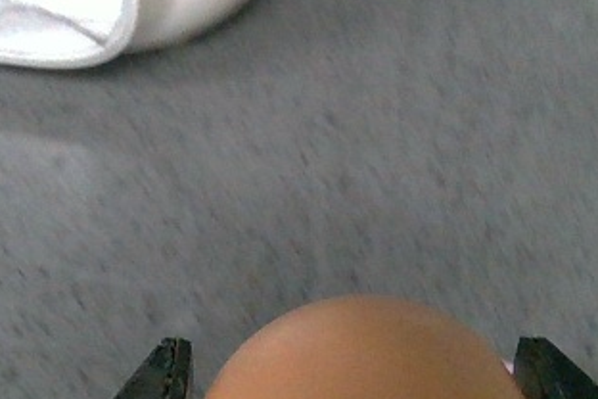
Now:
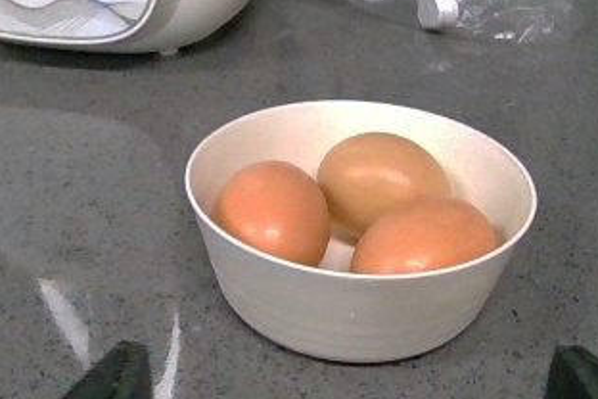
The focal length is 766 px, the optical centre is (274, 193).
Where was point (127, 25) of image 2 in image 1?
[99, 47]
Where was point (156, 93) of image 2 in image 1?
[150, 135]
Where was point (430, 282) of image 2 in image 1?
out of view
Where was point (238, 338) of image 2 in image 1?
out of view
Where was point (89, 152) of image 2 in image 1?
[44, 290]
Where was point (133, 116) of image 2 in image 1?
[113, 197]
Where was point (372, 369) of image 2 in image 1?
out of view
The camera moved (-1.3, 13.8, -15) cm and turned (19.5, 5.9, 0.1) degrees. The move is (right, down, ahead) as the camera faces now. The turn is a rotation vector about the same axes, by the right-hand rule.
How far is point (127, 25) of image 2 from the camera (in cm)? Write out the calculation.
Match in image 1: (99, 47)
Lens distortion: small
Without the rotation = (99, 47) rotated by (-19.5, -5.9, -0.1) degrees = (14, 311)
Parallax in y = 311 - 25 = 286 px
Pixels from centre = 311 - 193 = 118 px
Depth = (focal length * move down - pixels from centre * move ahead) / parallax = (766 * 13.8 - 118 * (-15)) / 286 = (10570.8 - (-1770)) / 286 = 12340.8 / 286 = 43.1 cm
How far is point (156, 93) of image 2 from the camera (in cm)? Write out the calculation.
Match in image 1: (150, 135)
Lens distortion: small
Without the rotation = (150, 135) rotated by (-19.5, -5.9, -0.1) degrees = (61, 403)
Parallax in y = 403 - 93 = 310 px
Pixels from centre = 403 - 193 = 210 px
Depth = (focal length * move down - pixels from centre * move ahead) / parallax = (766 * 13.8 - 210 * (-15)) / 310 = (10570.8 - (-3150)) / 310 = 13720.8 / 310 = 44.3 cm
